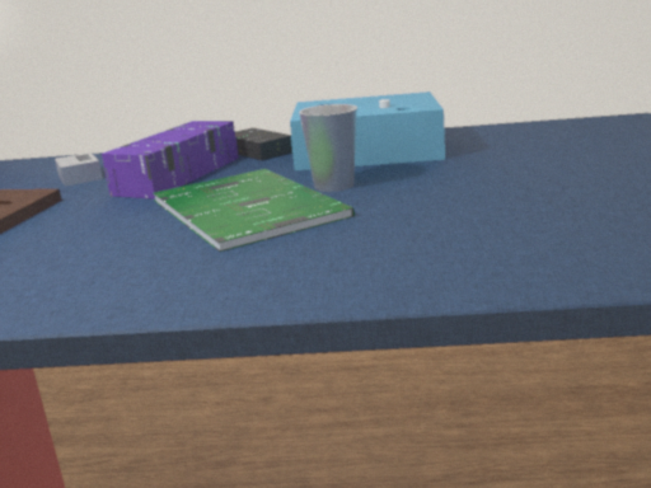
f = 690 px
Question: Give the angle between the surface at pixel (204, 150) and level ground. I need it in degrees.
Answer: 90

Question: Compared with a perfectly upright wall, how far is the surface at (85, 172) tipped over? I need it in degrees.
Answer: 0

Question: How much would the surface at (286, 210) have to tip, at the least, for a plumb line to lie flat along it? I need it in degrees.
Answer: 90

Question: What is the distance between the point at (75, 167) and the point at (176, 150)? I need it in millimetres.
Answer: 175

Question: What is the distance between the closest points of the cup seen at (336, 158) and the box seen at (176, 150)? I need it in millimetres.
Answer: 179

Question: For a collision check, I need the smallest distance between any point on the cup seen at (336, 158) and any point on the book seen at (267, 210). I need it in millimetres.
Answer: 18

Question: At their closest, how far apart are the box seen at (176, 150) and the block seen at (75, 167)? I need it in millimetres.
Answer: 77

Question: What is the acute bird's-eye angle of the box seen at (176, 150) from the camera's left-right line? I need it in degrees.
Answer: 66

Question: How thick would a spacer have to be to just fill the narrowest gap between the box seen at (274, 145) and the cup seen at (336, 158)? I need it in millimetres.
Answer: 166

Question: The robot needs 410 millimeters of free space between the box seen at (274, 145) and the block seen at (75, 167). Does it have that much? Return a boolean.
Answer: False

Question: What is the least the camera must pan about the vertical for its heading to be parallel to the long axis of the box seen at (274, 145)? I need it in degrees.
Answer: 36

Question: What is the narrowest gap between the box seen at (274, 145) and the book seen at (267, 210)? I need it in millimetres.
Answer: 89

